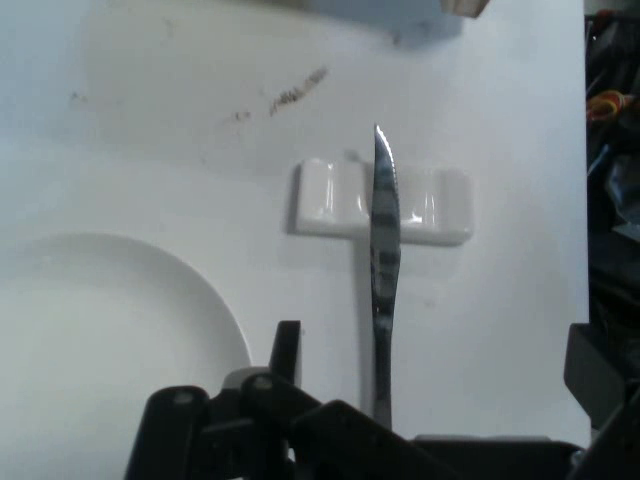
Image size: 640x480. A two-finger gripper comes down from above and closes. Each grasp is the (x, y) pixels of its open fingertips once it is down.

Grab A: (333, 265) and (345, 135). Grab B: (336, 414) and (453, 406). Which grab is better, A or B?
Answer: A

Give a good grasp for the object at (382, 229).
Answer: [[348, 269], [414, 269]]

